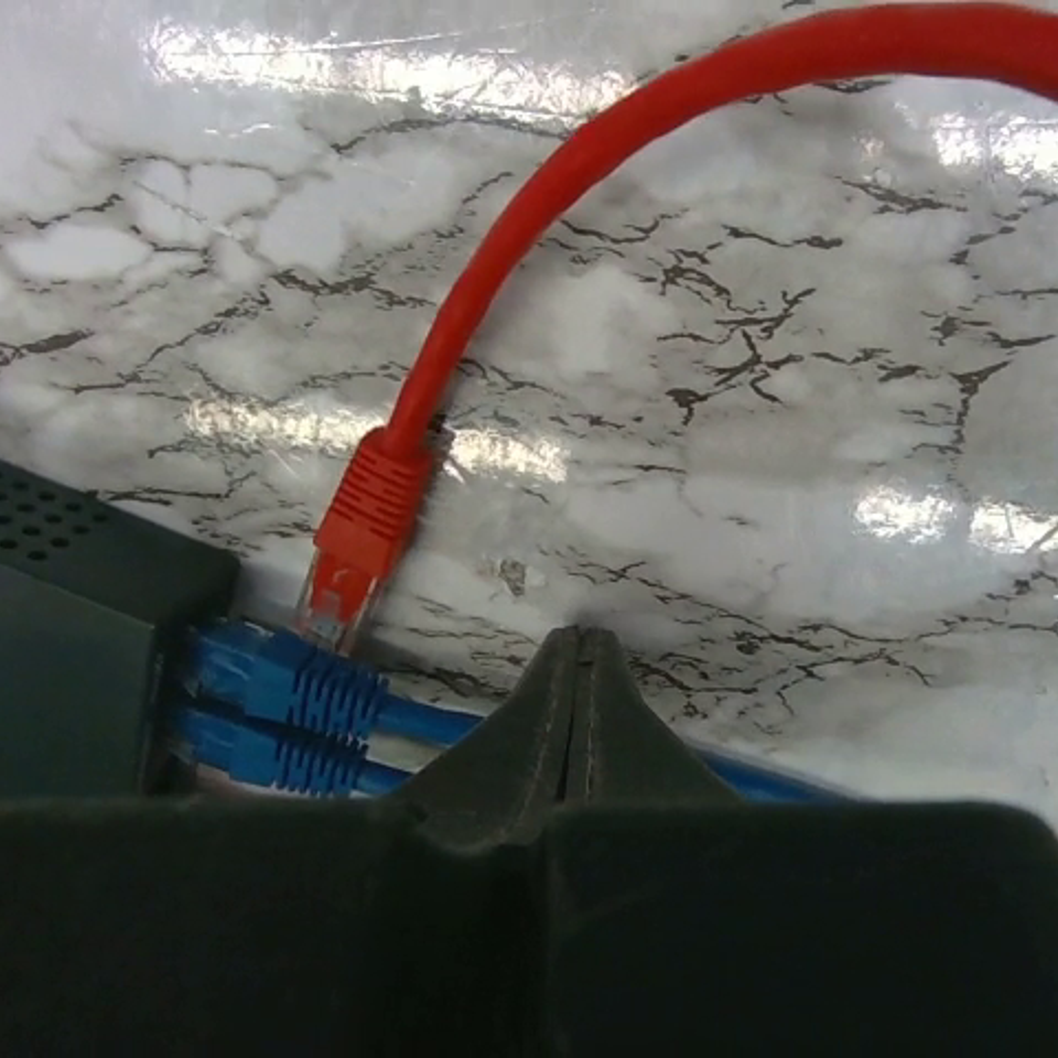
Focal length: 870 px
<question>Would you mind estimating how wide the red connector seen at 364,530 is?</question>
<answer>Around 13 millimeters</answer>
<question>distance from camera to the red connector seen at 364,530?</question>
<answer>Around 138 millimeters</answer>
